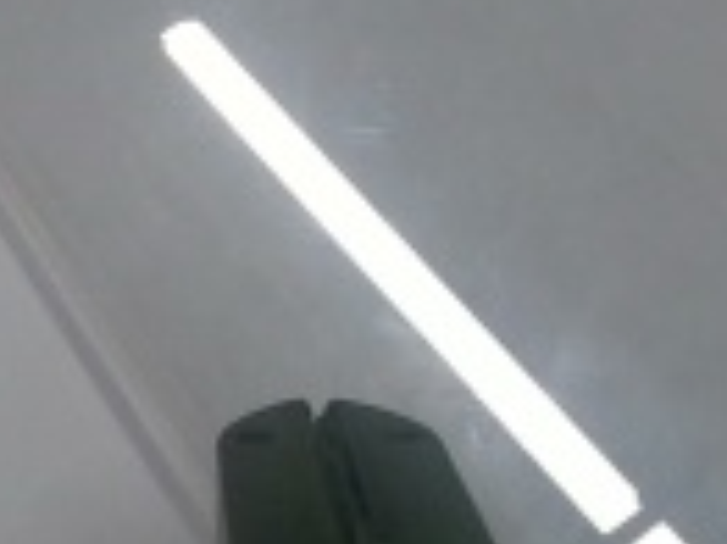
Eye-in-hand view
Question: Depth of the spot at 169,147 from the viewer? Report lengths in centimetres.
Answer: about 14.6 centimeters

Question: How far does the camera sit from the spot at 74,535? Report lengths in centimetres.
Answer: about 12.1 centimeters

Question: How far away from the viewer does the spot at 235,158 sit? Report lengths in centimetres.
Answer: about 14.6 centimeters

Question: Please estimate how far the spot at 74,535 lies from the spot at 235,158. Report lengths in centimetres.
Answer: about 5.0 centimeters

